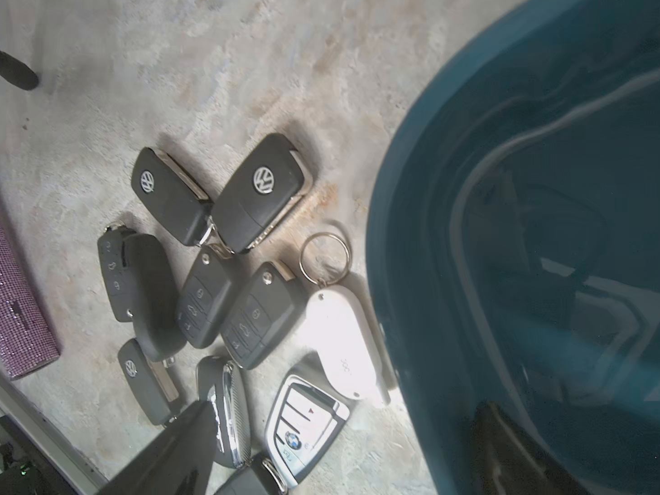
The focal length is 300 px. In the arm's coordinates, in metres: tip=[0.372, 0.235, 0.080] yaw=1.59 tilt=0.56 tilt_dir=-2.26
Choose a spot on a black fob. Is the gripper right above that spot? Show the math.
Black fob: pixel (270, 180)
Going straight down, the gripper lands at: (401, 328)
Error right in the image ≈ -0.062 m
Error up in the image ≈ 0.068 m
Image right, in the arm's axes = (cos(yaw), sin(yaw)) = (cos(1.59), sin(1.59)) = (-0.019, 1.000)
Image up, in the arm's axes = (-sin(yaw), cos(yaw)) = (-1.000, -0.019)
Move = error right × image right + error up × image up = -0.062 × (-0.019, 1.000) + 0.068 × (-1.000, -0.019) = (-0.067, -0.063) m
Goal = tip + move = (0.372, 0.235) + (-0.067, -0.063) = (0.305, 0.172) m
Distance to move = √((-0.067)² + (-0.063)²) = 0.092 m
Lined up (within 0.02 m)? 0.092 ≥ 0.02, so no
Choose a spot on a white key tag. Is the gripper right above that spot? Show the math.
White key tag: pixel (346, 346)
Going straight down, the gripper lands at: (401, 328)
Error right in the image ≈ -0.025 m
Error up in the image ≈ -0.010 m
Image right, in the arm's axes = (cos(yaw), sin(yaw)) = (cos(1.59), sin(1.59)) = (-0.019, 1.000)
Image up, in the arm's axes = (-sin(yaw), cos(yaw)) = (-1.000, -0.019)
Move = error right × image right + error up × image up = -0.025 × (-0.019, 1.000) + (-0.010) × (-1.000, -0.019) = (0.010, -0.025) m
Goal = tip + move = (0.372, 0.235) + (0.010, -0.025) = (0.382, 0.210) m
Distance to move = √(0.010² + (-0.025)²) = 0.027 m
Lined up (within 0.02 m)? 0.027 ≥ 0.02, so no
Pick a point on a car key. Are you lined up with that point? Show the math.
Car key: pixel (270, 303)
Going straight down, the gripper lands at: (401, 328)
Error right in the image ≈ -0.068 m
Error up in the image ≈ 0.006 m
Image right, in the arm's axes = (cos(yaw), sin(yaw)) = (cos(1.59), sin(1.59)) = (-0.019, 1.000)
Image up, in the arm's axes = (-sin(yaw), cos(yaw)) = (-1.000, -0.019)
Move = error right × image right + error up × image up = -0.068 × (-0.019, 1.000) + 0.006 × (-1.000, -0.019) = (-0.005, -0.068) m
Goal = tip + move = (0.372, 0.235) + (-0.005, -0.068) = (0.367, 0.167) m
Distance to move = √((-0.005)² + (-0.068)²) = 0.068 m
Lined up (within 0.02 m)? 0.068 ≥ 0.02, so no
